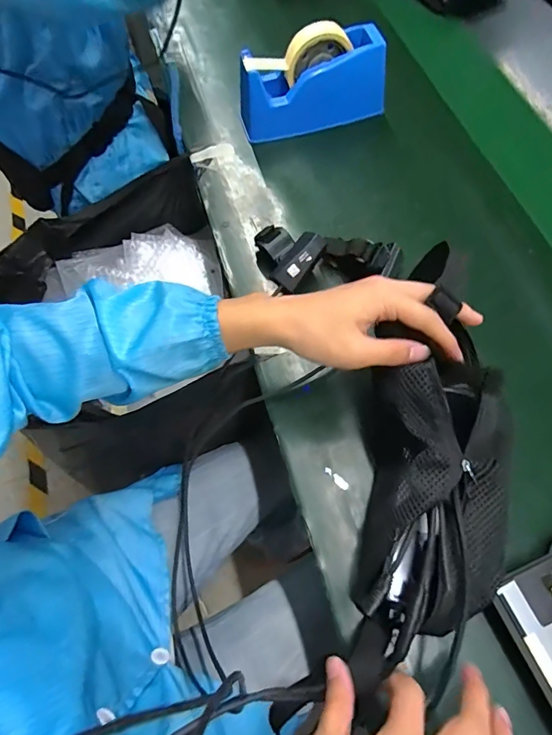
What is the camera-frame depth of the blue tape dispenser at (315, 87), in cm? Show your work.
Opposite edges: (239, 82), (385, 82)
True size parallel to the image plane ~ 19.8 cm
Size in the image = 385 - 239 = 146 px
Focal length ~ 440 px
Distance = focal length * true size / size in the image = 440 * 19.8 / 146 = 59.7 cm
